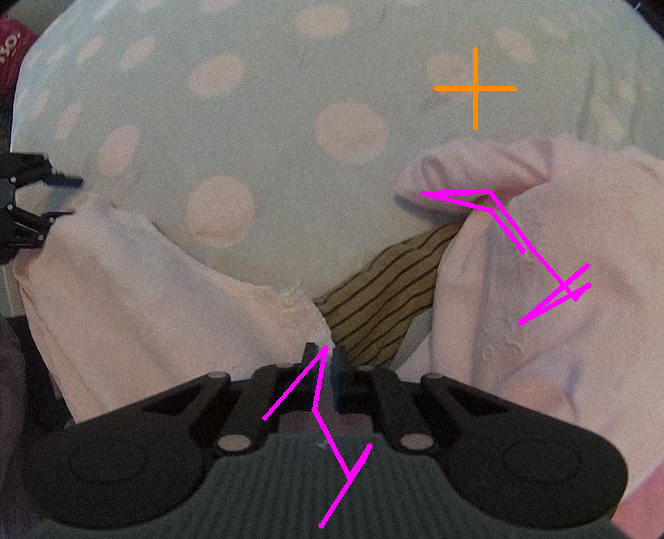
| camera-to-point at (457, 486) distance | 43 mm. |
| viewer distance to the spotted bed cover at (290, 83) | 196 mm. |
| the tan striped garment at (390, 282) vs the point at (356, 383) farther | The tan striped garment at (390, 282). |
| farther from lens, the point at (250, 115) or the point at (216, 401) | The point at (250, 115). |
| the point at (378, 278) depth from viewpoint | 198 mm. |
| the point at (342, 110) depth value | 196 mm. |
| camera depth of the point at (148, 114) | 195 mm. |
